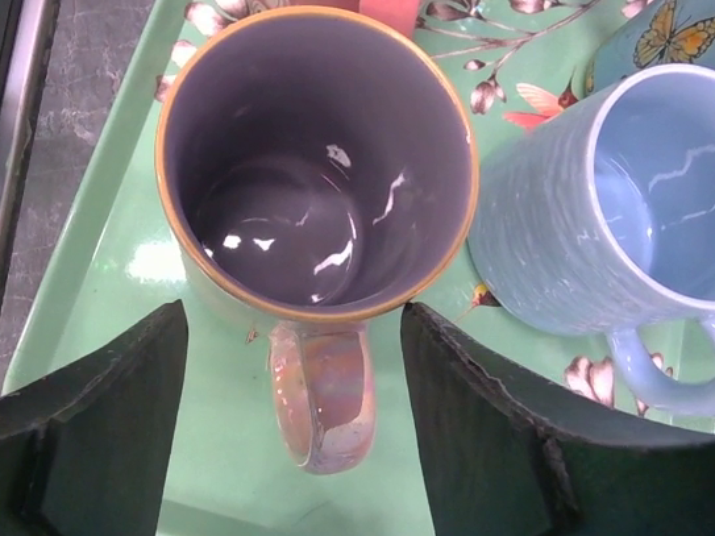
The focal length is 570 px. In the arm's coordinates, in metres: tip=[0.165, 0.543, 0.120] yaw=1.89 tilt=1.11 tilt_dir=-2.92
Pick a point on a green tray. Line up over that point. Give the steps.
Green tray: pixel (245, 505)
Where the gripper would land: (251, 336)
Error right in the picture ≈ -0.002 m
Error up in the picture ≈ -0.070 m
Picture right, in the arm's axes = (cos(yaw), sin(yaw)) = (cos(1.89), sin(1.89)) = (-0.314, 0.949)
Picture up, in the arm's axes = (-sin(yaw), cos(yaw)) = (-0.949, -0.314)
Move = error right × picture right + error up × picture up = -0.002 × (-0.314, 0.949) + (-0.070) × (-0.949, -0.314) = (0.067, 0.020) m
New position = tip + move = (0.165, 0.543) + (0.067, 0.020) = (0.232, 0.563) m
Length of the move = √(0.067² + 0.020²) = 0.070 m
Lined up to begin with (within 0.02 m)? 0.070 ≥ 0.02, so no
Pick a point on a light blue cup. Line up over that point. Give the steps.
Light blue cup: pixel (640, 227)
Where the gripper would land: (251, 336)
Error right in the picture ≈ 0.190 m
Error up in the picture ≈ 0.055 m
Picture right, in the arm's axes = (cos(yaw), sin(yaw)) = (cos(1.89), sin(1.89)) = (-0.314, 0.949)
Picture up, in the arm's axes = (-sin(yaw), cos(yaw)) = (-0.949, -0.314)
Move = error right × picture right + error up × picture up = 0.190 × (-0.314, 0.949) + 0.055 × (-0.949, -0.314) = (-0.112, 0.163) m
New position = tip + move = (0.165, 0.543) + (-0.112, 0.163) = (0.053, 0.706) m
Length of the move = √((-0.112)² + 0.163²) = 0.198 m
Lined up to begin with (within 0.02 m)? 0.198 ≥ 0.02, so no
